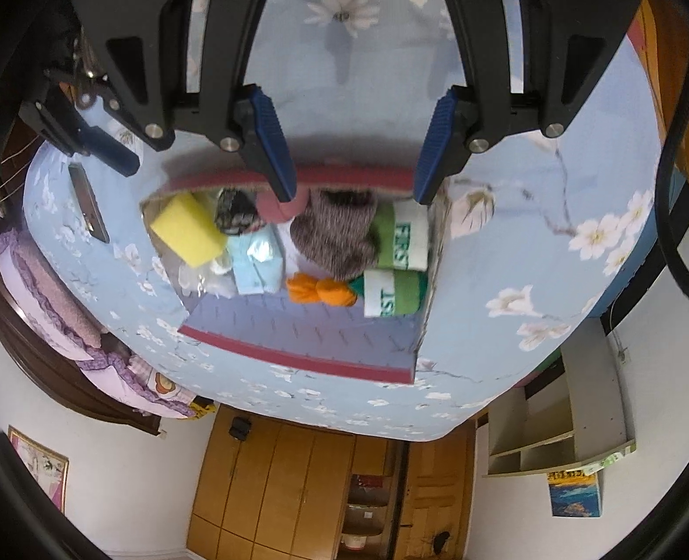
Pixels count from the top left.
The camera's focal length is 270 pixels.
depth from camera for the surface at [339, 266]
19.0 centimetres

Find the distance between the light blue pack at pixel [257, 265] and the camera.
26.0 centimetres

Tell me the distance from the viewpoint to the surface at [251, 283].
27.2 centimetres

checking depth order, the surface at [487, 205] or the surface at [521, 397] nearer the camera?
the surface at [487, 205]

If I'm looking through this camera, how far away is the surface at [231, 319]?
29.9 centimetres

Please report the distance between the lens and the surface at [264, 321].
29.9 centimetres

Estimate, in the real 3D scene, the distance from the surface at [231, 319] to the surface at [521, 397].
228.3 centimetres

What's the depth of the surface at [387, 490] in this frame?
233.2 centimetres

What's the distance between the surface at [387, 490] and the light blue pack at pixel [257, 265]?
322.6 centimetres

